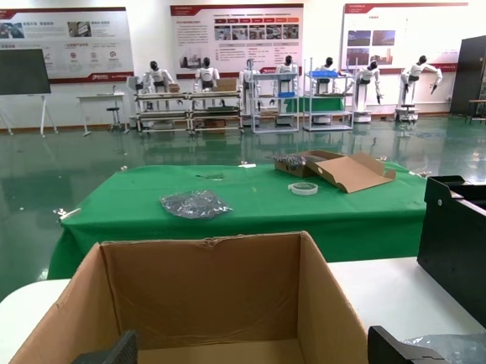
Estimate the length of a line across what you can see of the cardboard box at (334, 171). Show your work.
Physical span ~ 44.4 cm
Edge pixels: (275, 168), (396, 175)
Span in pixels = sqrt((396 - 275)**2 + (175 - 168)**2) = 121 px
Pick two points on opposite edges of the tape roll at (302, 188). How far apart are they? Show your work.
Physical span ~ 9.8 cm
Edge pixels: (288, 188), (317, 188)
Span in pixels = 317 - 288 = 29 px
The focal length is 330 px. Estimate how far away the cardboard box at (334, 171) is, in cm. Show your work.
Depth = focal length * physical span / span in pixels = 330 * 44.4 / 121 = 121.1 cm
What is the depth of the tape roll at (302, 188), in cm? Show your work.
Depth = focal length * physical span / span in pixels = 330 * 9.8 / 29 = 111.5 cm
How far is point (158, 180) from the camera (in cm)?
121.7
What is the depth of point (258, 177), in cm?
123.4
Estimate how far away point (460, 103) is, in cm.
698.4
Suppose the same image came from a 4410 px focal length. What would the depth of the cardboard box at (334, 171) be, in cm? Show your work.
Depth = focal length * physical span / span in pixels = 4410 * 44.4 / 121 = 1618.2 cm
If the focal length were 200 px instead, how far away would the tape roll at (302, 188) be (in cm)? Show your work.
Depth = focal length * physical span / span in pixels = 200 * 9.8 / 29 = 67.6 cm
